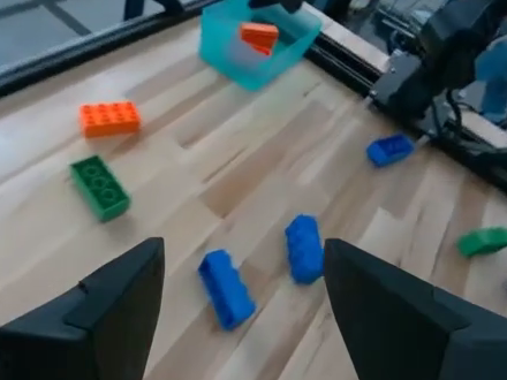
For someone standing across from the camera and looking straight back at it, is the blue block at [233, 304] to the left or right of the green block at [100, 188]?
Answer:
Left
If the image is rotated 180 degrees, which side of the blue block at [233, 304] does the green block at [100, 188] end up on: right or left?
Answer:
Right
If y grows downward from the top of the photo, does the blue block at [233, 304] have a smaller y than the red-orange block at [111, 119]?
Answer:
No
